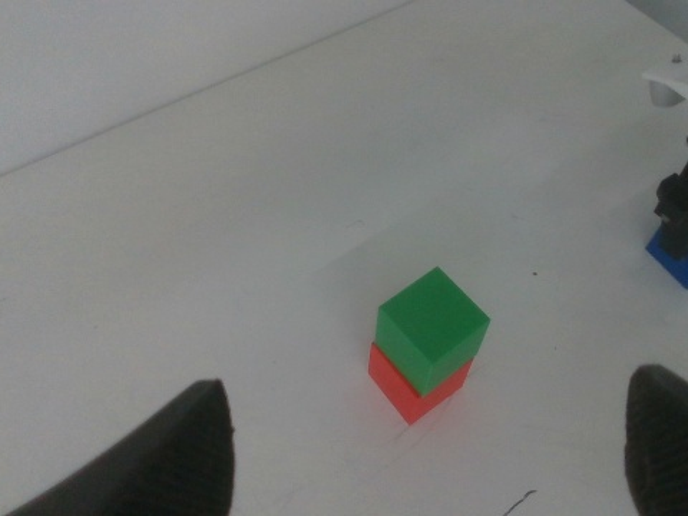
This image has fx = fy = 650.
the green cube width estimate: 6.5 centimetres.
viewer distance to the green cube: 39.3 centimetres.
